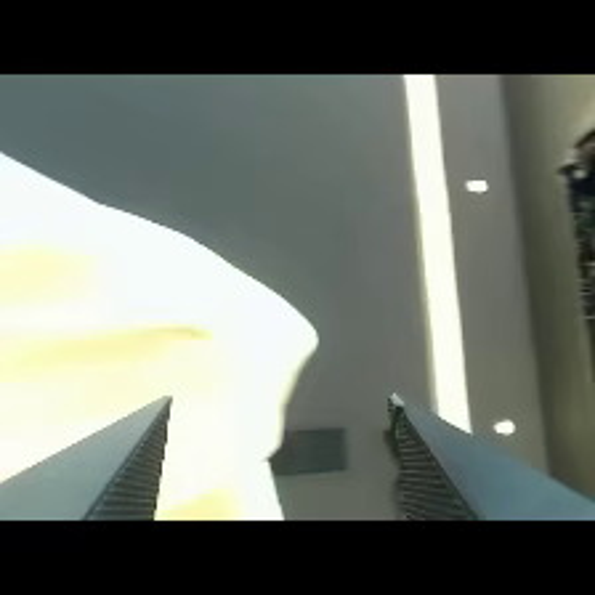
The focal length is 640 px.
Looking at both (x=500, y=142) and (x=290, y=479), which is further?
(x=500, y=142)

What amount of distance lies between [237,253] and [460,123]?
0.240 metres

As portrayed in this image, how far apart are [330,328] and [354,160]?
0.426ft

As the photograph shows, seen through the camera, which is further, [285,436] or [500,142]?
[500,142]

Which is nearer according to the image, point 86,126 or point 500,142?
point 86,126

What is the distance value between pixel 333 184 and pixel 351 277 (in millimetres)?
68

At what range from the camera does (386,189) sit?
1.564 ft

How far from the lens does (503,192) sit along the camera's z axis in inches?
20.80

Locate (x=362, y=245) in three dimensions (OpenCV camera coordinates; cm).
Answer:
(6.1, -4.4, 45.5)

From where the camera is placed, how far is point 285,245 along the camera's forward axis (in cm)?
42.6

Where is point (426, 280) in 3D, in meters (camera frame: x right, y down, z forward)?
(0.110, -0.020, 0.473)

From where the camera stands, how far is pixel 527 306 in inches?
20.27

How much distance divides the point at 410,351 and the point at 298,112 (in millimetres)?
188

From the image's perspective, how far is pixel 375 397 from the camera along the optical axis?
433 millimetres

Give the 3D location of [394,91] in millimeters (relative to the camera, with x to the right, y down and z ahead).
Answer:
(92, -171, 503)

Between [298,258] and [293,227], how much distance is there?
0.022m

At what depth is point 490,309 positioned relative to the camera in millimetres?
498

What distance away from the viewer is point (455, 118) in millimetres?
522

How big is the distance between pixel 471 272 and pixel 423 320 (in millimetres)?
64

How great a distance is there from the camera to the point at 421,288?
1.550ft

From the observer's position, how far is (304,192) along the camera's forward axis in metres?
0.441
